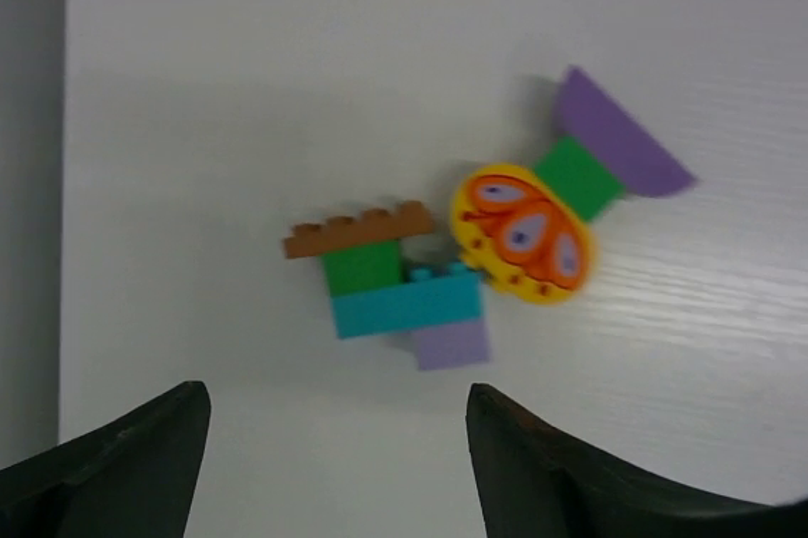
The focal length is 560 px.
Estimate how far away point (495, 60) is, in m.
0.239
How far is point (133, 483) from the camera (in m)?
0.102
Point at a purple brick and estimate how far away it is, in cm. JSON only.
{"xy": [455, 345], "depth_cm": 23.3}
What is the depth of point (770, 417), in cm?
23.9
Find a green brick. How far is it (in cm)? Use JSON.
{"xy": [569, 168], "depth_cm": 21.1}
